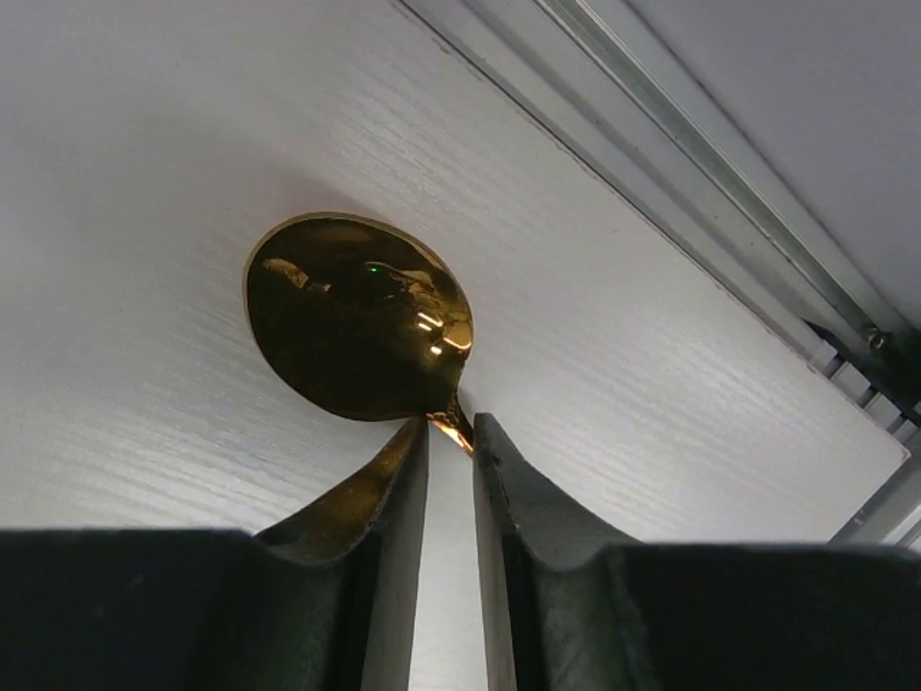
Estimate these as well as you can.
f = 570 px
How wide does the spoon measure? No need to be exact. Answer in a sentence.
The real-world width of the spoon is close to 0.05 meters.
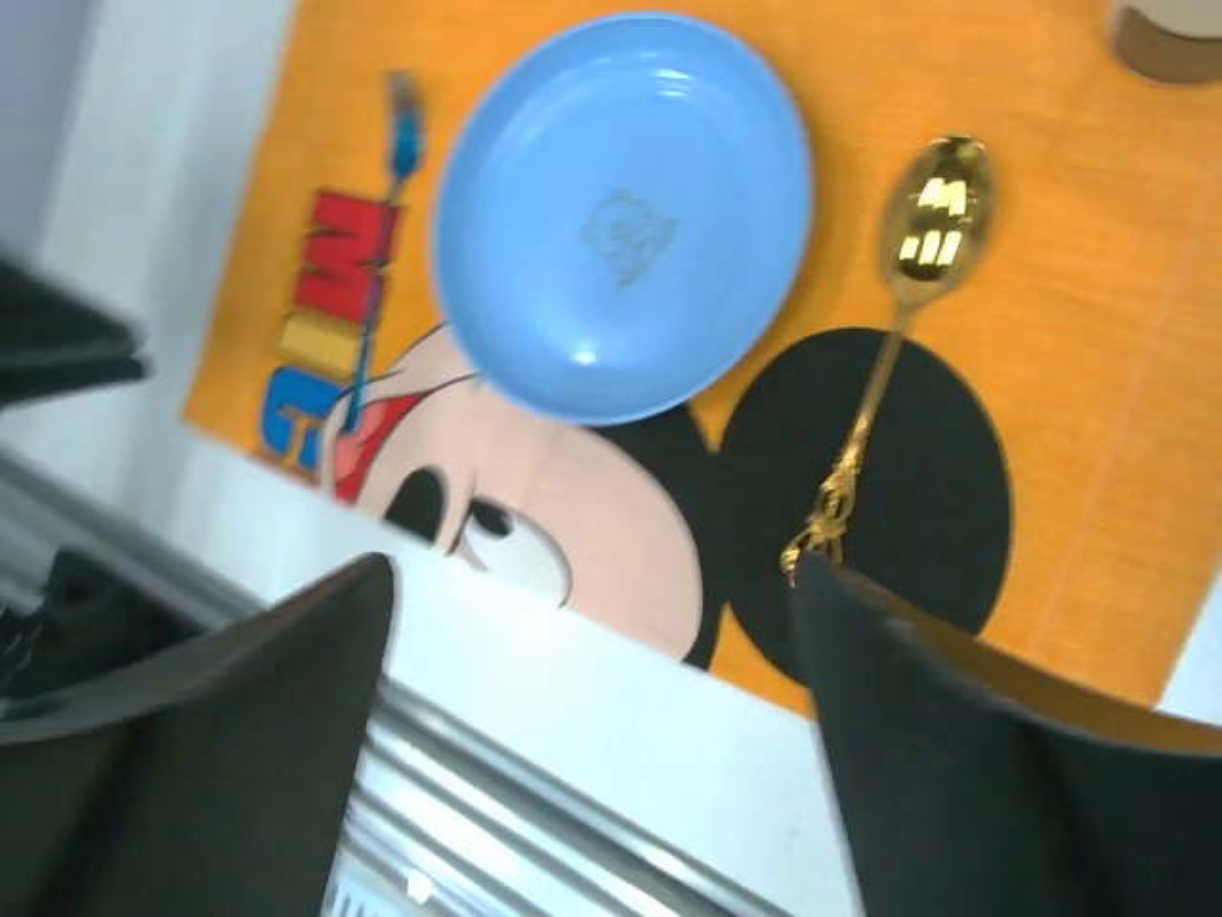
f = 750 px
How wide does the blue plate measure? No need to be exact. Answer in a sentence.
The real-world width of the blue plate is close to 0.20 meters.
